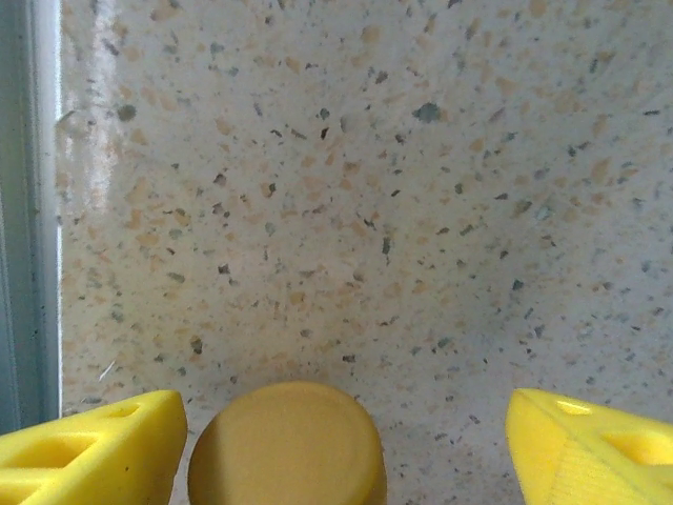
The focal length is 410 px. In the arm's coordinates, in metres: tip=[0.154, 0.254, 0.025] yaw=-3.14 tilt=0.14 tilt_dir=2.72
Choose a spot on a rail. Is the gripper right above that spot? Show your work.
Rail: at (27, 211)
Where the gripper would land: (344, 409)
Gap right in the picture: about -0.059 m
Gap up in the picture: about 0.046 m
Picture right, in the arm's axes = (cos(yaw), sin(yaw)) = (cos(-3.14), sin(-3.14)) = (-1.000, -0.002)
Picture up, in the arm's axes = (-sin(yaw), cos(yaw)) = (0.002, -1.000)
Move = gap right * picture right + gap up * picture up = -0.059 * (-1.000, -0.002) + 0.046 * (0.002, -1.000) = (0.059, -0.046) m
New position = tip + move = (0.154, 0.254) + (0.059, -0.046) = (0.213, 0.208) m
Length of the move = sqrt(0.059^2 + (-0.046)^2) = 0.075 m
Lined up (within 0.02 m)? 0.075 >= 0.02, so no
